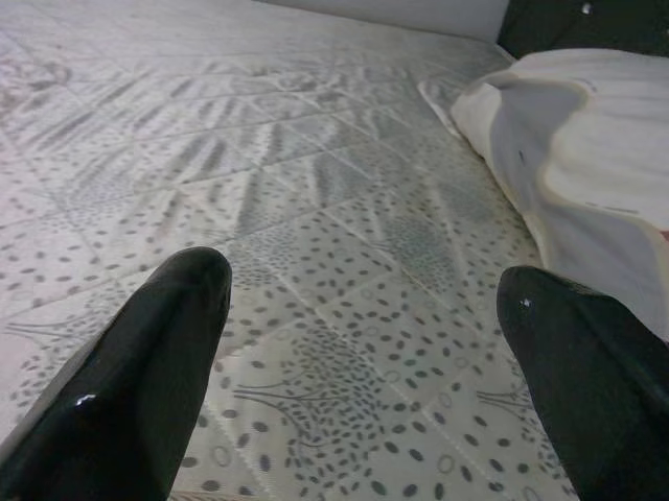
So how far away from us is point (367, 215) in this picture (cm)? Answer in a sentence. The distance from the camera to point (367, 215) is 43.0 centimeters.
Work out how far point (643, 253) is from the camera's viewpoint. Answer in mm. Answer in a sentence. The range from the camera to point (643, 253) is 277 millimeters.
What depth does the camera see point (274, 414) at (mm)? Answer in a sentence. The range from the camera to point (274, 414) is 246 millimeters.
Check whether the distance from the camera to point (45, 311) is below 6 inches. no
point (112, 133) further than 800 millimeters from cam no
